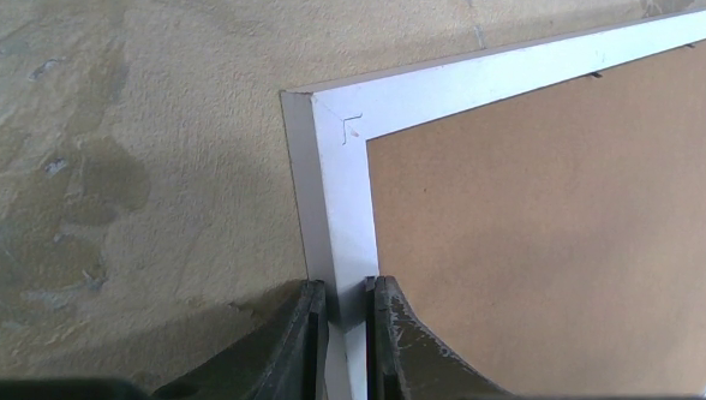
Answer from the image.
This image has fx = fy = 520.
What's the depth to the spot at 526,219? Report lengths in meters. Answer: Its depth is about 0.200 m.
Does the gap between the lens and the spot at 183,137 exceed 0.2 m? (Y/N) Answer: N
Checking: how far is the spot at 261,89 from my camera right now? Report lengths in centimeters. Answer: Approximately 13.2 cm.
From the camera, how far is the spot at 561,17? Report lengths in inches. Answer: It's about 8.2 in away.
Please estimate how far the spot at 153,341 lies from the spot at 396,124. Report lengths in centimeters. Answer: About 8.3 cm apart.
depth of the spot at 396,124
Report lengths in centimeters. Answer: It's about 14.2 cm away.
